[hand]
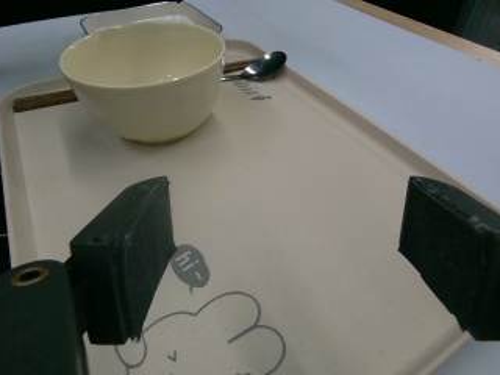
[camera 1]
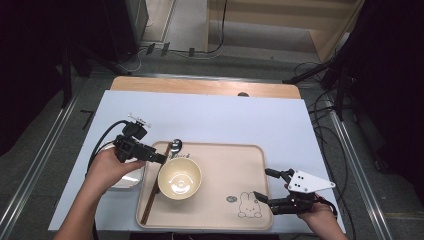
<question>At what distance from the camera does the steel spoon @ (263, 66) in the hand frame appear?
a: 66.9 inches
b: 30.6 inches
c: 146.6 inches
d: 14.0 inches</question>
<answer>d</answer>
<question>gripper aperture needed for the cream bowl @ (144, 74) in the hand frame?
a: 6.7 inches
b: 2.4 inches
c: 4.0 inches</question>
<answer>c</answer>
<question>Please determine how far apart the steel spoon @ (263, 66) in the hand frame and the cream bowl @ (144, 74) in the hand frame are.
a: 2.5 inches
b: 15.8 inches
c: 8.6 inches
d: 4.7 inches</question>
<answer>d</answer>
